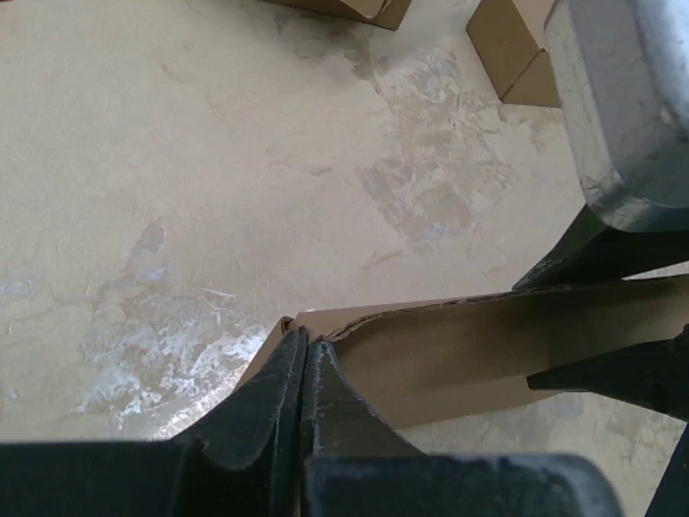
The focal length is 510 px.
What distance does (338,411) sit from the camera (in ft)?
0.292

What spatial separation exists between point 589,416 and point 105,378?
0.305 meters

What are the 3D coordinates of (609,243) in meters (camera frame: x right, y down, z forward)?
(0.082, -0.005, 0.157)

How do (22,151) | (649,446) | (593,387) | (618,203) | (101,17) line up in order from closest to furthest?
(618,203) → (593,387) → (22,151) → (649,446) → (101,17)

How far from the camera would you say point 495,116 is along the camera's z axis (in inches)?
18.38

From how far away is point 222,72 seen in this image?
0.383 m

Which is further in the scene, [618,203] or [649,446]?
[649,446]

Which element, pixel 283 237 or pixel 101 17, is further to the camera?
pixel 101 17

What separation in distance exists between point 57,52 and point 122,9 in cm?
6.7

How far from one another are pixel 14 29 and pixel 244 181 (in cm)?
19.0

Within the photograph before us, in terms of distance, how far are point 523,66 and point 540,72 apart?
1.8 centimetres

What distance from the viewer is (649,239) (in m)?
0.154

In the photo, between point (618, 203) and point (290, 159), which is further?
point (290, 159)

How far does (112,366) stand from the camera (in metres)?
0.259

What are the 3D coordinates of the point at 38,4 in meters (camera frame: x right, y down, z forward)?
(-0.220, -0.182, 0.357)

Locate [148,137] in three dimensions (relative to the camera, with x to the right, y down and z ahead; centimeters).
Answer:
(-13.0, -8.1, 33.4)

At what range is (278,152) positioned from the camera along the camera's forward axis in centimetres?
36.3

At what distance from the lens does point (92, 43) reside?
0.356 m

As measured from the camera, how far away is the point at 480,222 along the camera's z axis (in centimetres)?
39.6

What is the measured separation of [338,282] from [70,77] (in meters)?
0.227

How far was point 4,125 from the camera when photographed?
0.304 metres

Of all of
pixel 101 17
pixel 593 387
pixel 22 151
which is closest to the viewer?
pixel 593 387

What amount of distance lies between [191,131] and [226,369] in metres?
0.169
